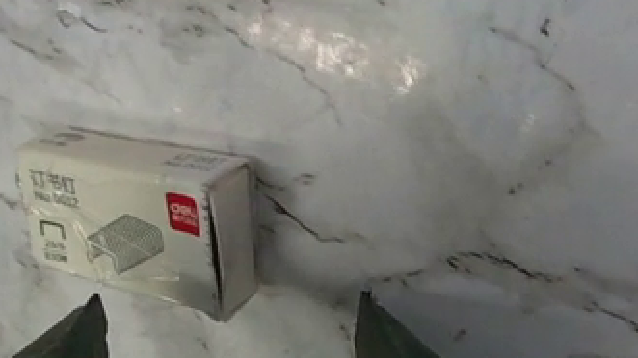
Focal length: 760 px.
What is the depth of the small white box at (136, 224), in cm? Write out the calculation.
Actual size ~ 3.2 cm
Endpoints: (126, 286), (151, 142)
Size in the image = sqrt((151 - 126)**2 + (286 - 142)**2) = 146 px
Distance from the camera = focal length * actual size / size in the image = 760 * 3.2 / 146 = 16.7 cm
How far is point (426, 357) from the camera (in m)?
0.111
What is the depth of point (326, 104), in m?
0.142
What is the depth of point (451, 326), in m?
0.146
